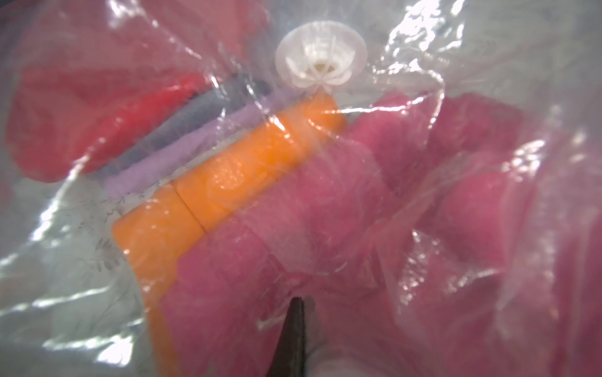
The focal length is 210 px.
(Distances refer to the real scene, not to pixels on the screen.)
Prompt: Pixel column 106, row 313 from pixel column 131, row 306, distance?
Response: 2.7 centimeters

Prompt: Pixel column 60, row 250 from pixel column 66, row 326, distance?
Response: 7.9 centimeters

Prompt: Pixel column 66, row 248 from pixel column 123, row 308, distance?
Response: 10.3 centimeters

